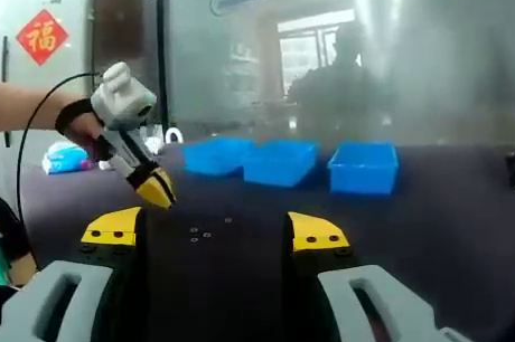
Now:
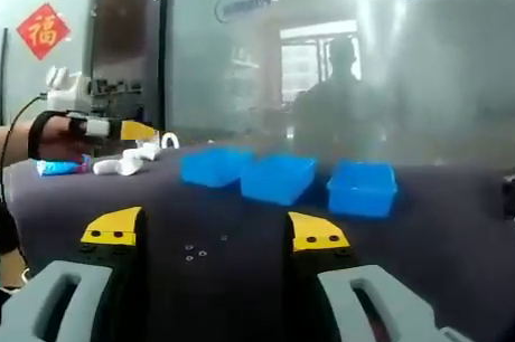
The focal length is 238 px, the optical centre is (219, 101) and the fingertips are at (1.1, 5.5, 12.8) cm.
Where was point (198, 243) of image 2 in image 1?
[201, 226]
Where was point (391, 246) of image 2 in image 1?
[393, 229]
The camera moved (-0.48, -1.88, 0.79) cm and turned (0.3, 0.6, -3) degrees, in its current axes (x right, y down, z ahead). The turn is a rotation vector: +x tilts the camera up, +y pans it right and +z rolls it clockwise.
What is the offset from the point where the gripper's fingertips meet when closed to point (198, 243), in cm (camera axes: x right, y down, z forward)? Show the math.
In image 1: (201, 226)
Lens distortion: too large to triangulate
Depth by eye: about 27.8 cm
Right of the camera: about -2.9 cm
Down from the camera: about 19.2 cm
From the fingertips = (right, down, depth) - fingertips = (-2.9, 19.2, 27.8) - (1.1, 5.5, 12.8) = (-4.0, 13.7, 15.0) cm
Would the fingertips close on that exact spot? no
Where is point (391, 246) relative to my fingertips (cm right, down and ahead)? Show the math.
In image 1: (393, 229)
Lens distortion: too large to triangulate
Depth by eye: about 20.2 cm
Right of the camera: about 22.1 cm
Down from the camera: about 18.7 cm
From the fingertips = (right, down, depth) - fingertips = (22.1, 18.7, 20.2) - (1.1, 5.5, 12.8) = (21.0, 13.2, 7.4) cm
Would the fingertips close on that exact spot? no
